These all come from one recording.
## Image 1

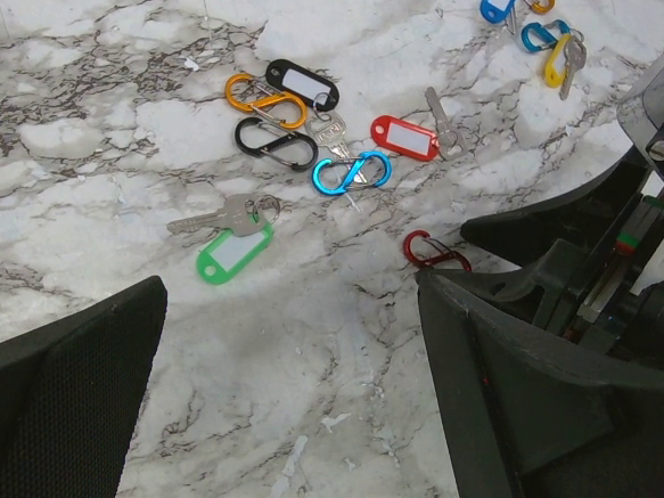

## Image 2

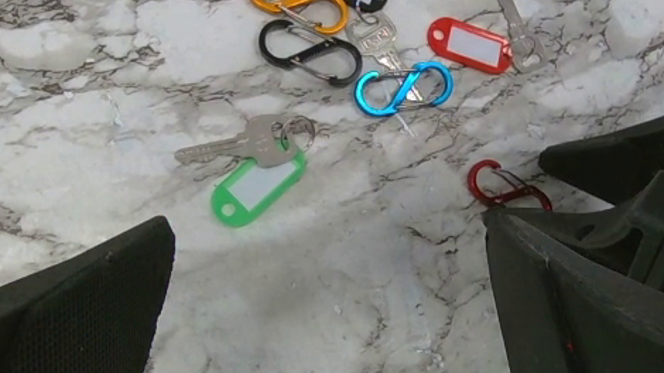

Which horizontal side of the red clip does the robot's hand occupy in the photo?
Left

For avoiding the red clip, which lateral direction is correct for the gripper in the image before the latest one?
Left

